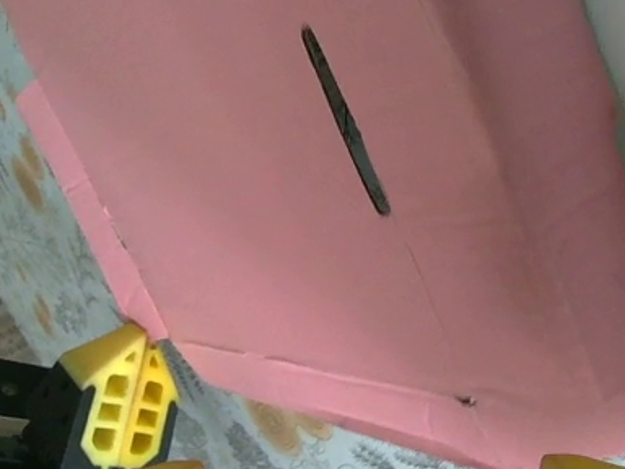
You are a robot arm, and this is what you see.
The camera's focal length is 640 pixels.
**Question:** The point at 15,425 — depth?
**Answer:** 33.9 centimetres

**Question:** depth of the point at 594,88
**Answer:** 10.8 centimetres

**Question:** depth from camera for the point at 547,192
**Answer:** 10.4 centimetres

